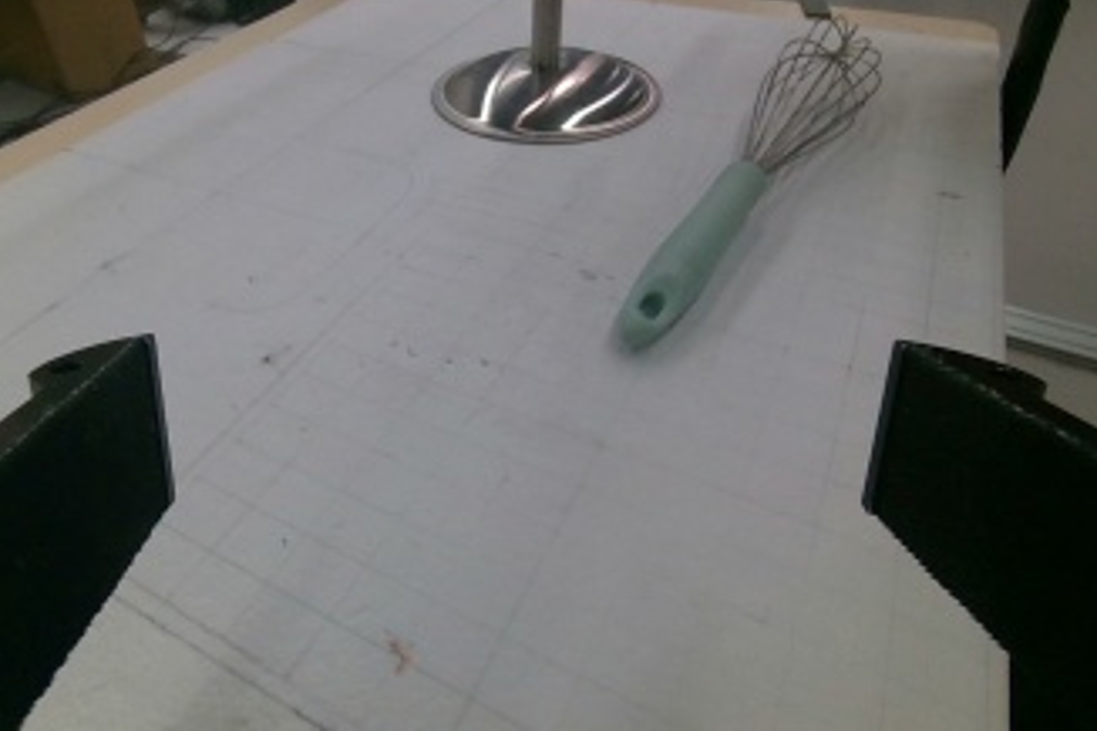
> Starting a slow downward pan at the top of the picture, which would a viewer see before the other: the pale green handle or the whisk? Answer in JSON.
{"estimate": "the whisk"}
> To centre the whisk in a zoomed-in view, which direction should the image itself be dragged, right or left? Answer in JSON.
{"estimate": "left"}
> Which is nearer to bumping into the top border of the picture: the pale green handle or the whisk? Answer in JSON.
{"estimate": "the whisk"}
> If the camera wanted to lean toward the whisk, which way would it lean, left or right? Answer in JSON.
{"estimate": "right"}
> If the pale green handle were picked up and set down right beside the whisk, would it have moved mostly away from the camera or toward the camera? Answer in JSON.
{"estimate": "away from the camera"}
